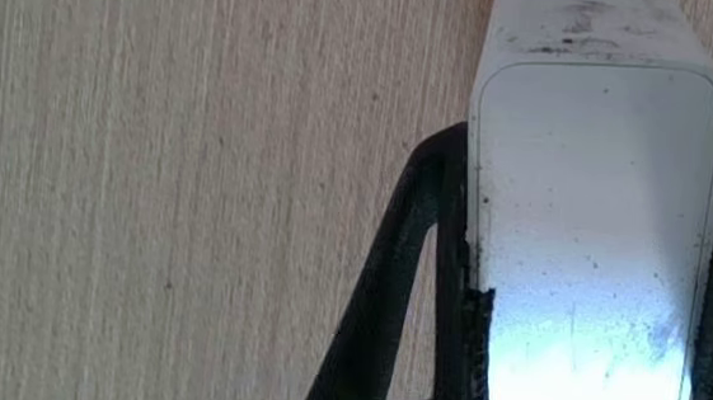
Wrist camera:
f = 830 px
- What is the direct line distance between point 207,187 and the adapter at 596,233?
(1) 10.5 centimeters
(2) 21.3 centimeters
- 1
- Along the viewing direction, how far away is the adapter at 596,233?
(1) 4.7 centimeters
(2) 2.4 centimeters
(3) 19.0 centimeters
(4) 9.5 centimeters
- 4
- What's the camera depth reading for point 243,295?
(1) 11.4 centimeters
(2) 7.0 centimeters
(3) 18.4 centimeters
- 3
- What depth would a depth sensor at the camera report for point 402,42?
(1) 10.6 centimeters
(2) 16.6 centimeters
- 2
